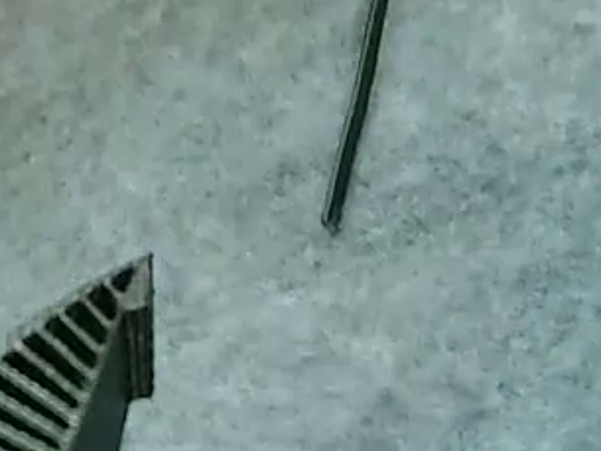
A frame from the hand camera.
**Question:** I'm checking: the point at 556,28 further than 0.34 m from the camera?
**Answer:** No

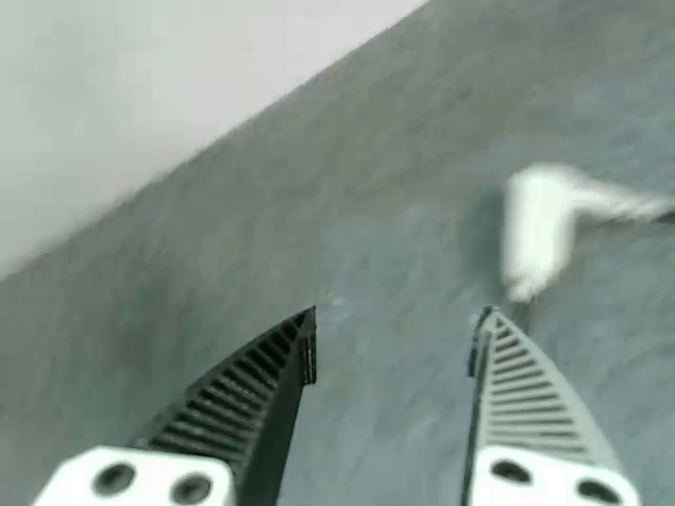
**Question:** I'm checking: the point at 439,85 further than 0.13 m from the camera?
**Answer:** Yes

